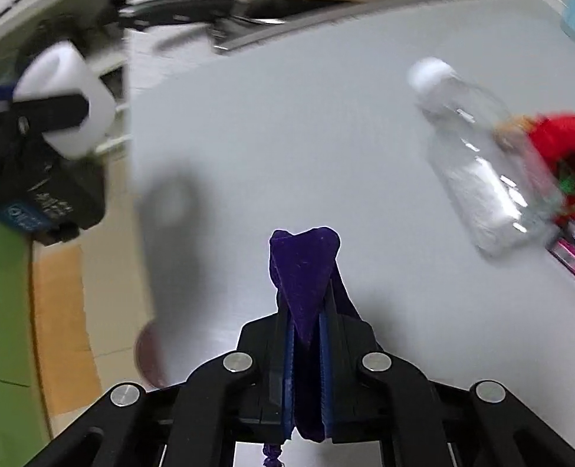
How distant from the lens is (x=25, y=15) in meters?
0.70

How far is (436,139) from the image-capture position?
0.766ft

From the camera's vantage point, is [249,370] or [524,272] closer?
[249,370]

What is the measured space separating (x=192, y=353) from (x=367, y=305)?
103mm

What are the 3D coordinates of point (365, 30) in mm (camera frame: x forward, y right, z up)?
(294, 72, 190)

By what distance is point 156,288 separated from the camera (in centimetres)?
21.6

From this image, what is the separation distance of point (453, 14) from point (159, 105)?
30.9cm

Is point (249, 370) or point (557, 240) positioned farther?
point (557, 240)

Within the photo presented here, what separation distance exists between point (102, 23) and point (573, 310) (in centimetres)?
143.8

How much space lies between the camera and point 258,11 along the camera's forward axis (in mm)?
321

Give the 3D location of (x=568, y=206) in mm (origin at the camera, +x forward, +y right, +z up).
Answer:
(176, 176, 13)

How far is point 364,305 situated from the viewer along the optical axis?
195 mm

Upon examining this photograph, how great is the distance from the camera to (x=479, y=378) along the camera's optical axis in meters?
0.17

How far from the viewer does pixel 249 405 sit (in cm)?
7.0

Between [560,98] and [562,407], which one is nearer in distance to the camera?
[562,407]

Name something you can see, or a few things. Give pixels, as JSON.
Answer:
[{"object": "purple cloth scrap", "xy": [303, 267]}, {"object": "foam ring", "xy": [95, 115]}]

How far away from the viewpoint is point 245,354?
0.266 feet

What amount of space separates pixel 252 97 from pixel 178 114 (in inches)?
2.48
